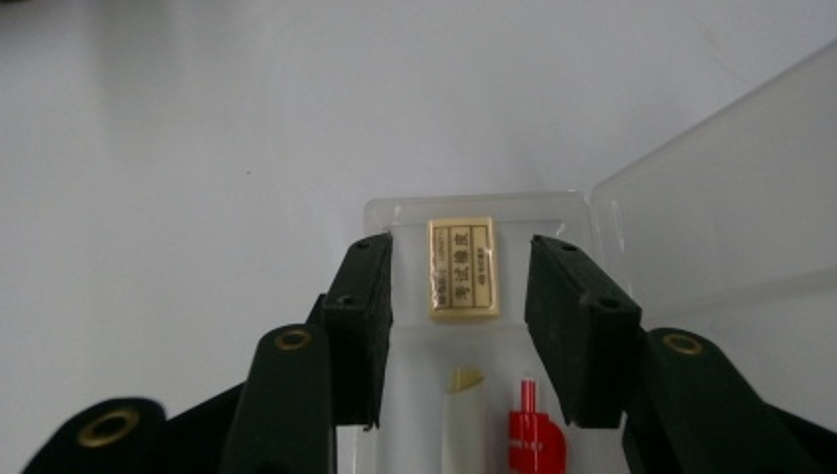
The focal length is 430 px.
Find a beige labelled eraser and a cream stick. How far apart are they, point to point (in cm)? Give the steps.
Beige labelled eraser: pixel (464, 269), depth ≈ 13.7 cm
Cream stick: pixel (464, 415), depth ≈ 12.4 cm
Difference in the image plane ≈ 4.1 cm
Depth difference = 13.7 - 12.4 = 1.3 cm
Straight-line distance = sqrt(difference in the image plane^2 + depth difference^2) = sqrt(4.1^2 + 1.3^2) = 4.3 cm
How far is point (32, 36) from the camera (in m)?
0.213
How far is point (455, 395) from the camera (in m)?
0.127
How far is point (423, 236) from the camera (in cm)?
15.8
